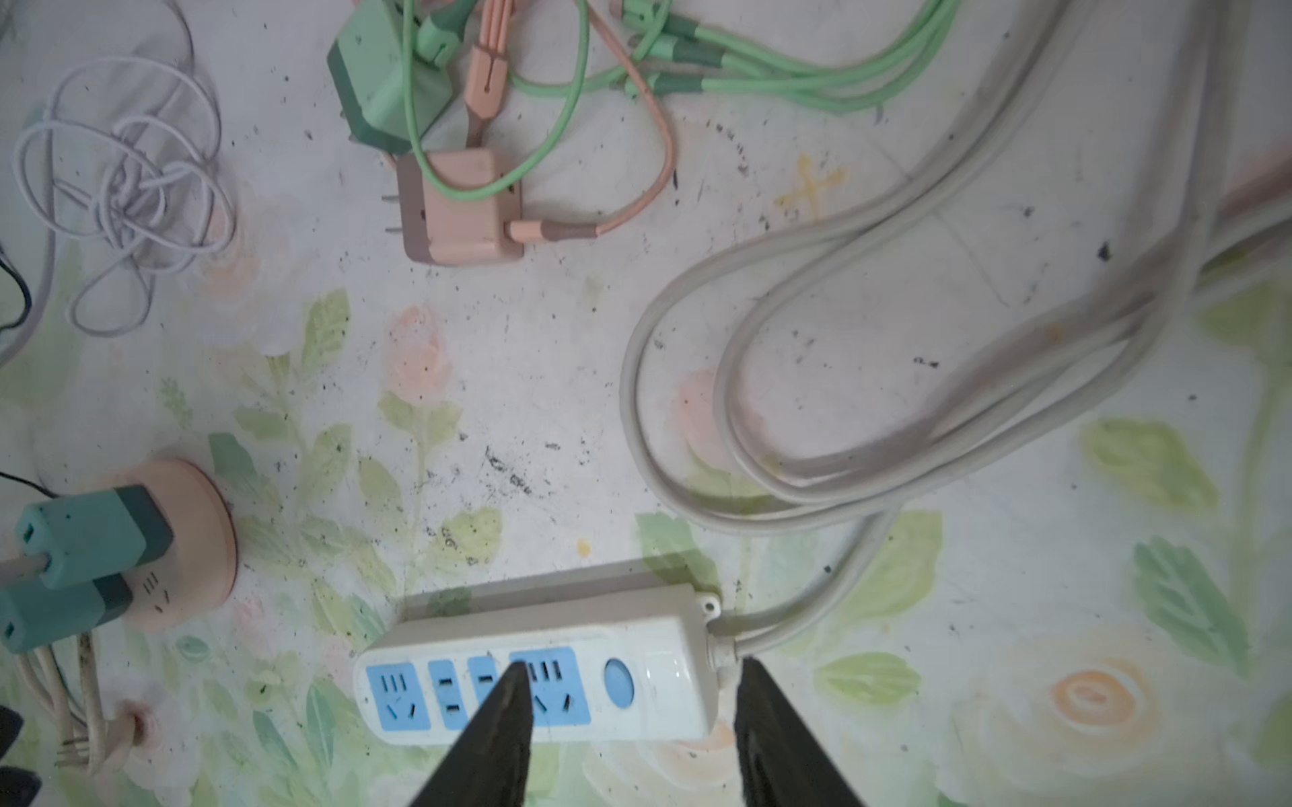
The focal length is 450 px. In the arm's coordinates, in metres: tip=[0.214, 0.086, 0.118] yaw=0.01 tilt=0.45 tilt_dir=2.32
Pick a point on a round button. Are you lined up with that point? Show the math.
Round button: at (621, 693)
Spot straight below the gripper: (711, 517)
Offset right in the picture ≈ -0.032 m
Offset up in the picture ≈ -0.070 m
Picture right, in the arm's axes = (cos(yaw), sin(yaw)) = (cos(0.01), sin(0.01)) = (1.000, 0.010)
Picture up, in the arm's axes = (-sin(yaw), cos(yaw)) = (-0.010, 1.000)
Move = offset right × picture right + offset up × picture up = -0.032 × (1.000, 0.010) + (-0.070) × (-0.010, 1.000) = (-0.031, -0.070) m
New position = tip + move = (0.214, 0.086) + (-0.031, -0.070) = (0.183, 0.016) m
Length of the move = √((-0.031)² + (-0.070)²) = 0.077 m
Lined up (within 0.02 m)? 0.077 ≥ 0.02, so no
